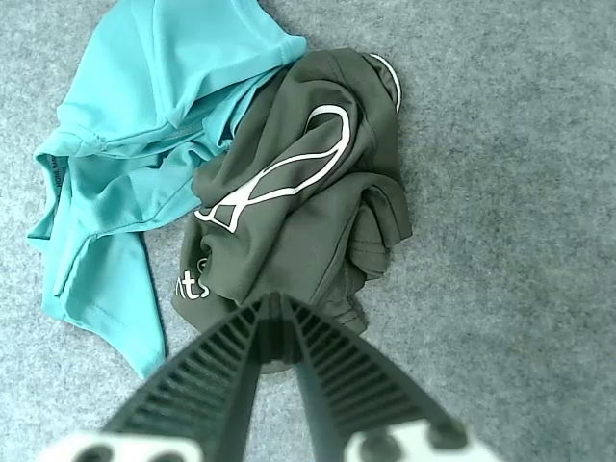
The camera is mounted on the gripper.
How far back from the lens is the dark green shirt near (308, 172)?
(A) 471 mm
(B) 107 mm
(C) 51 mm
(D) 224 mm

(D) 224 mm

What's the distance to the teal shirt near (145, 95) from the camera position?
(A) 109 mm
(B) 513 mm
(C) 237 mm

(C) 237 mm

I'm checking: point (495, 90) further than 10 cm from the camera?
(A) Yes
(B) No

(A) Yes

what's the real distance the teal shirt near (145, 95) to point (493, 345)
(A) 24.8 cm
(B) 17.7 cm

(A) 24.8 cm

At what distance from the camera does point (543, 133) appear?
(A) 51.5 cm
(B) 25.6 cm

(B) 25.6 cm

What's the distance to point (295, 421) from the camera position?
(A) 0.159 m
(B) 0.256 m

(B) 0.256 m

